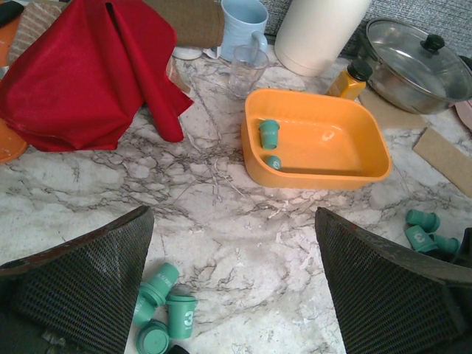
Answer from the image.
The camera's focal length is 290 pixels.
Would the centre of the photo get closer to the red cloth located at (72, 94) if the red cloth located at (72, 94) were nudged slightly rightward?
Yes.
Assuming x increases rightward, does the red cloth located at (72, 94) have a smaller x-coordinate than the image's centre pixel?
Yes.
